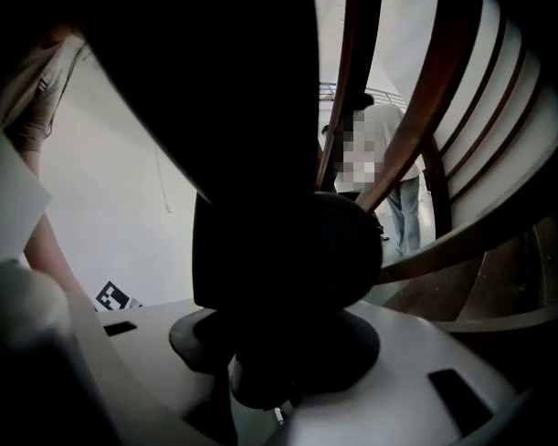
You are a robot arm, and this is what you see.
distance camera the spot at [188, 272]
Use a full sentence.
The estimated depth of the spot at [188, 272] from the camera is 1.44 meters.
So how far away from us is the spot at [181, 213] in this picture? Use a full sentence.
In camera coordinates, the spot at [181, 213] has a depth of 1.78 meters.
How much further from the lens than the spot at [164, 261] is the spot at [176, 265]? Use a full sentence.
Compared with the spot at [164, 261], the spot at [176, 265] is farther from the lens by 0.16 meters.
Along the viewing direction, how far away is the spot at [182, 216]? Use a full sentence.
Measured from the camera, the spot at [182, 216] is 1.79 meters away.
Which one is less deep in the scene, the spot at [166, 264] or the spot at [158, 160]? Use a full sentence.
Of the spot at [166, 264] and the spot at [158, 160], nearest the camera position is the spot at [166, 264].
I'd like to know the distance between the spot at [188, 272] and the spot at [182, 216]. Reply in plain English.
Straight-line distance, the spot at [188, 272] to the spot at [182, 216]: 0.85 meters.
